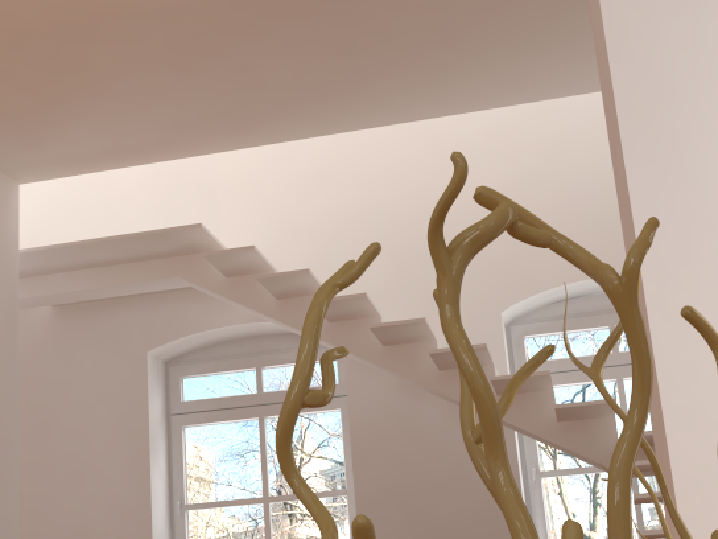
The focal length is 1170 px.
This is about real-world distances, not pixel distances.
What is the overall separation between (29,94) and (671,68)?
3.43 metres

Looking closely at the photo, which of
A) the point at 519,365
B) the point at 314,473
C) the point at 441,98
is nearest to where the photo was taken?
the point at 441,98

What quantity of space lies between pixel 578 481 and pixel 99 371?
3704mm

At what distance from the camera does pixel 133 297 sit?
7.69 meters

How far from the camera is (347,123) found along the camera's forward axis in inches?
247

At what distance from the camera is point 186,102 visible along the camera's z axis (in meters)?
5.87

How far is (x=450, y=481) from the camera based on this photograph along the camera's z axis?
697cm

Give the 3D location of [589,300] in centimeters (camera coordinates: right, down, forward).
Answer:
(145, 20, 747)

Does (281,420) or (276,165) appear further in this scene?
(276,165)

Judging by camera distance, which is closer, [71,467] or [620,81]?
[620,81]

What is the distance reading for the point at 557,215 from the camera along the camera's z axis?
7298 mm

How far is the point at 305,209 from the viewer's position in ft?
25.0

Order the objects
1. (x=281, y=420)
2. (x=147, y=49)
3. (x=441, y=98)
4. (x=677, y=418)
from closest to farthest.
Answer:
1. (x=281, y=420)
2. (x=677, y=418)
3. (x=147, y=49)
4. (x=441, y=98)

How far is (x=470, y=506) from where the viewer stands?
22.7ft

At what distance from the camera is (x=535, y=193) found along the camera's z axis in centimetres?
736

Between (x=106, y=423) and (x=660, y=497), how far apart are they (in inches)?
148

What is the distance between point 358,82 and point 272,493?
175 inches

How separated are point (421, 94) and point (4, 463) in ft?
9.52

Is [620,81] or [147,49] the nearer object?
[620,81]

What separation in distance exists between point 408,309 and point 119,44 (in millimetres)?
2790

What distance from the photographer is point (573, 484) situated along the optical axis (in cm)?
888

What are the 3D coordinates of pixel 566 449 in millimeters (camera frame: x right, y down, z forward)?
(1101, 958, 6266)

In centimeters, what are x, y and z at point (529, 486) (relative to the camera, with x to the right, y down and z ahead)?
(104, 133, 720)
